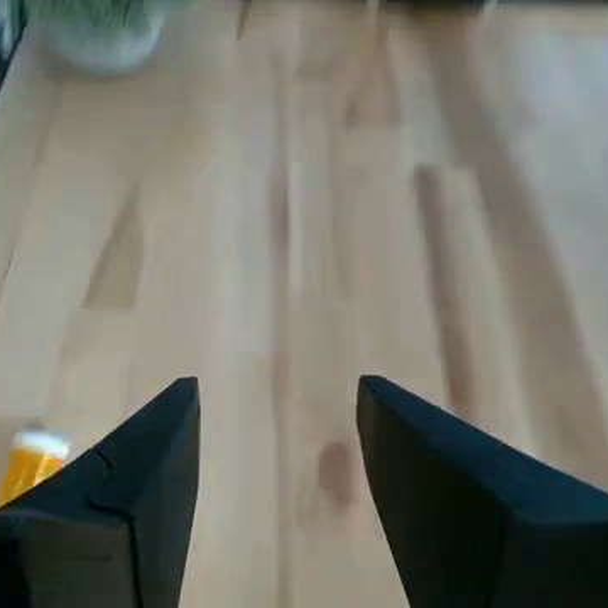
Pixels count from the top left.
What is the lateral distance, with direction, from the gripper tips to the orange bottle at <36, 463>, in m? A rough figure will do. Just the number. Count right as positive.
-0.11
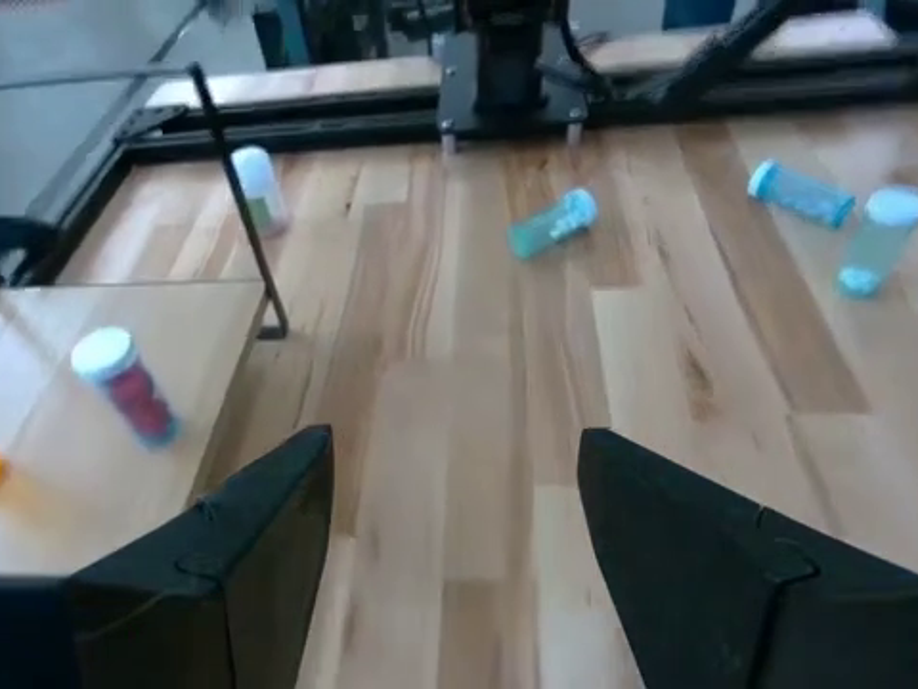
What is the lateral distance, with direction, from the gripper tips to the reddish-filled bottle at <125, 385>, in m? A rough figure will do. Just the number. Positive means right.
-0.14
